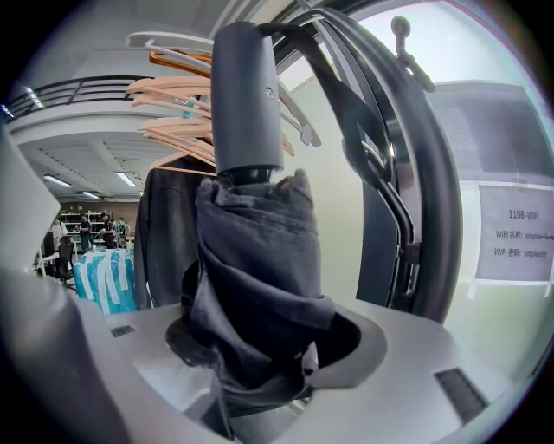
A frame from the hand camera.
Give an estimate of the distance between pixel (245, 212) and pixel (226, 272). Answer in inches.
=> Roughly 1.4 inches.
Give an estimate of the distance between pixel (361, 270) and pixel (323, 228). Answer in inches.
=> Roughly 7.8 inches.
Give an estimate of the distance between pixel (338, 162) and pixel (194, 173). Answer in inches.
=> Roughly 21.9 inches.
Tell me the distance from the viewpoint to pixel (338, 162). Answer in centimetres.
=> Its depth is about 38.1 centimetres.
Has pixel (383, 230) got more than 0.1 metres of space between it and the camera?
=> Yes
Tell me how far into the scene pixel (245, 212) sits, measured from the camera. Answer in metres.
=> I'd say 0.071 metres.
